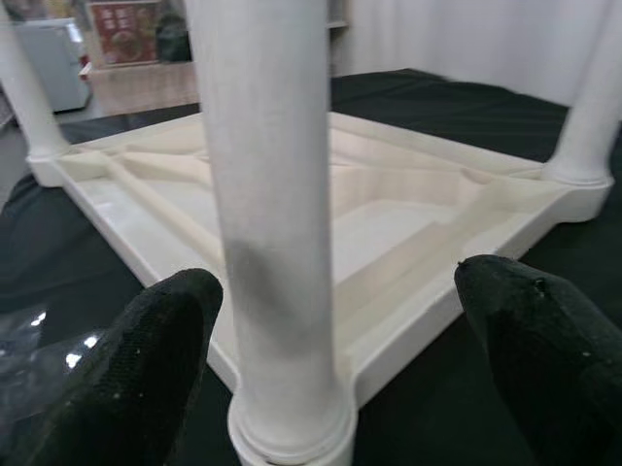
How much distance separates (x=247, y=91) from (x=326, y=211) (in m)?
0.039

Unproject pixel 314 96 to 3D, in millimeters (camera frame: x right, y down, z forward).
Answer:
(-1, -35, 104)

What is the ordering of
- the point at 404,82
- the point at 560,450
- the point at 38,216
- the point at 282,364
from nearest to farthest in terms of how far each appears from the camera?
the point at 560,450 < the point at 282,364 < the point at 38,216 < the point at 404,82

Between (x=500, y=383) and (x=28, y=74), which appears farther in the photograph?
(x=28, y=74)

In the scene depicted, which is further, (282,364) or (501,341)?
(282,364)

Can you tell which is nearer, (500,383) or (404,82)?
(500,383)

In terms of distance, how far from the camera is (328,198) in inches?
4.54

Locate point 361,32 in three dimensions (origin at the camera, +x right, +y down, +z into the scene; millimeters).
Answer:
(112, -509, 1017)

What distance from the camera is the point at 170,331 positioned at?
0.072 m

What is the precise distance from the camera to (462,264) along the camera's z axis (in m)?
0.101

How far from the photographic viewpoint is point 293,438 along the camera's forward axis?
0.140 m

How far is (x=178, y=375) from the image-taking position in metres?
0.073

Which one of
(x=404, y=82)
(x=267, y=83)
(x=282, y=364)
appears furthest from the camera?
(x=404, y=82)

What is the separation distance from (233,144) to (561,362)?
84 millimetres

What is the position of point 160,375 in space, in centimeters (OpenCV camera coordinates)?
(-2.7, 2.4, 6.8)

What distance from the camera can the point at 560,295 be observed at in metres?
0.071

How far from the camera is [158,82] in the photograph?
1013 millimetres

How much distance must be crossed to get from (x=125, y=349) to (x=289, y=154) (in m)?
0.060

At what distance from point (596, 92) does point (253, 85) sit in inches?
12.18

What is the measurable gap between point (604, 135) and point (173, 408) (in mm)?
355

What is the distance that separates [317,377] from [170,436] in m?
0.075

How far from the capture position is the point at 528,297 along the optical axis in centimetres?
7.4

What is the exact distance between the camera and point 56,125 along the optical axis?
461mm
